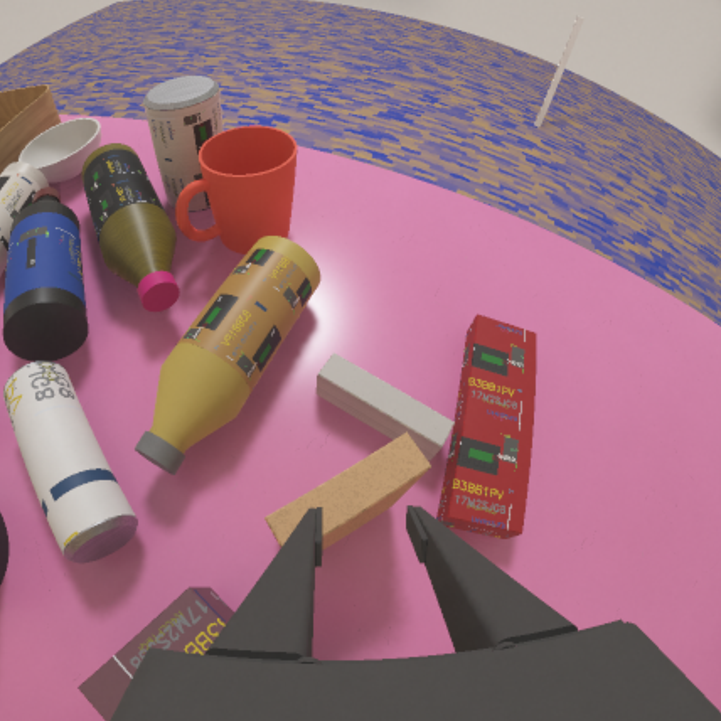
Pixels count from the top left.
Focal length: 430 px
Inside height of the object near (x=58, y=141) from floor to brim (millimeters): 44
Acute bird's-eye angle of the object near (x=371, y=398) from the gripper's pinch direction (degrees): 32
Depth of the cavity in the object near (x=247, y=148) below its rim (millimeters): 87
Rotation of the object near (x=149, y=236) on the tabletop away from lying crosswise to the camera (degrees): 57
